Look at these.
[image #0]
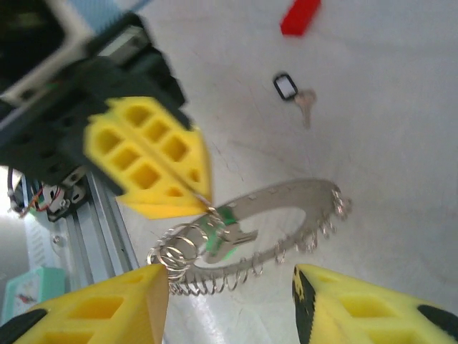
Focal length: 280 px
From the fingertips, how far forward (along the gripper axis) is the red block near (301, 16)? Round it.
about 36 centimetres
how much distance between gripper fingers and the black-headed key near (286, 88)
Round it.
about 30 centimetres
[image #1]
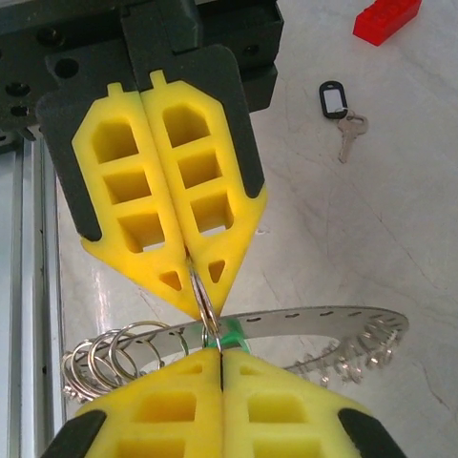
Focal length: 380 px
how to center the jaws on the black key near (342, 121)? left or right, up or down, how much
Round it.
11 centimetres right, 1 centimetre up
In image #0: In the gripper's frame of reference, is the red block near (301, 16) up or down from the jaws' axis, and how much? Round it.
10 centimetres up
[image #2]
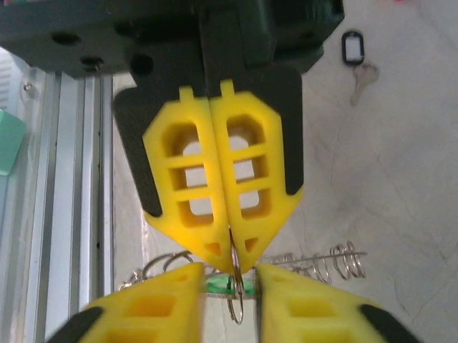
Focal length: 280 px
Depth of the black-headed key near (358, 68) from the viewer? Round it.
about 29 centimetres
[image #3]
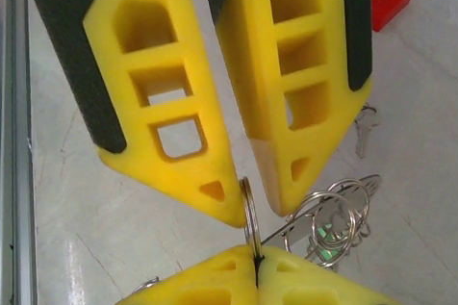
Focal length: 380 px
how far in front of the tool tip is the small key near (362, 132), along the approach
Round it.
about 21 centimetres
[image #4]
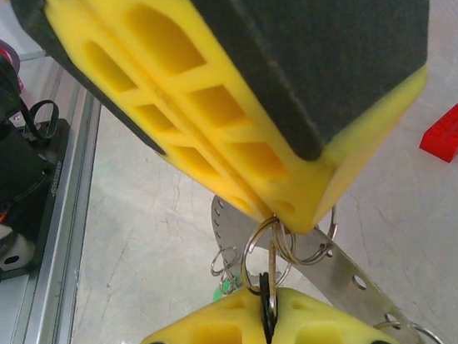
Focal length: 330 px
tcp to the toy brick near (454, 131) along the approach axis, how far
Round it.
about 23 centimetres
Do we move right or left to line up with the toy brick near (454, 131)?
right
